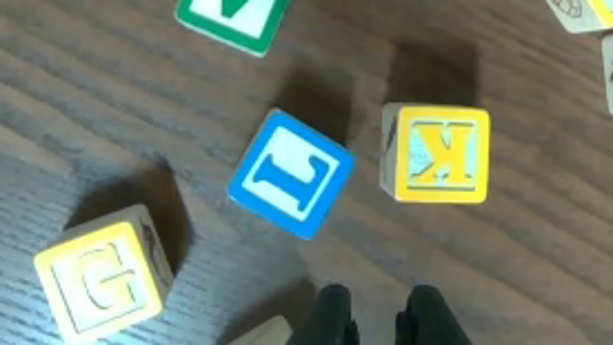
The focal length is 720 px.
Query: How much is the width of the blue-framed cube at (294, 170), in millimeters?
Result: 31 mm
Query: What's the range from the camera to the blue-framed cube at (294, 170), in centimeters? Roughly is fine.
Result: 22 cm
